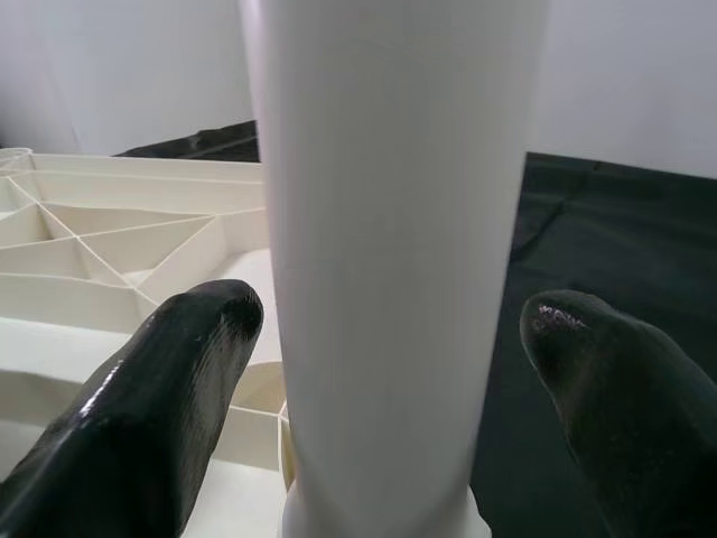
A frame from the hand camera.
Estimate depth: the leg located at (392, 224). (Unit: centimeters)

6.0 centimeters

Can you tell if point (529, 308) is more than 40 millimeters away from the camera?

yes

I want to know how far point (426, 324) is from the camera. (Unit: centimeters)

6.8 centimeters

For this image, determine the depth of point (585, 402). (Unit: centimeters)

7.5 centimeters

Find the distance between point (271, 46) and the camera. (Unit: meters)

0.056 meters

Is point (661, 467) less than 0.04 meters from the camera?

no

